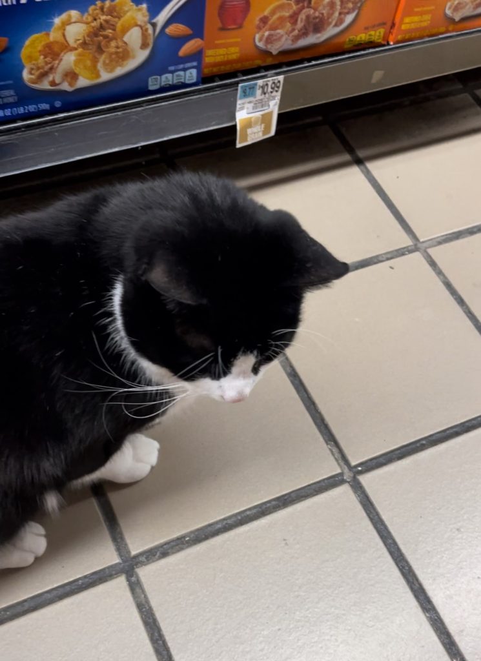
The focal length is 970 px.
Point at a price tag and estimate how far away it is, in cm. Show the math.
Pixel: (257, 110)
Opposite edges: (245, 146), (268, 78)
Apparent size = √((268 − 245)² + (146 − 78)²) = 72 px
Real size ≈ 6.3 cm
Depth = focal length × real size / apparent size = 970 × 6.3 / 72 = 84.9 cm
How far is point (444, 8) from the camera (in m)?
0.855
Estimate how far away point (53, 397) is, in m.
0.608
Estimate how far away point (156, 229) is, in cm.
56.9
